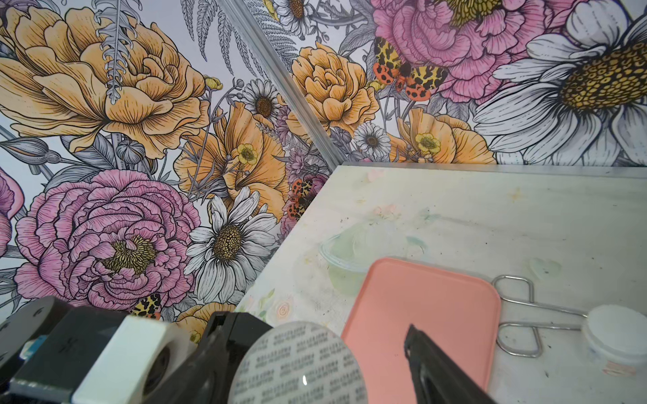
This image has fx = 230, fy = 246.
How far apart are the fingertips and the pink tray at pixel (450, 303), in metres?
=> 0.363
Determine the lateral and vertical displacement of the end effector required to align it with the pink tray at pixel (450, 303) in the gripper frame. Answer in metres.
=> right 0.216, down 0.205
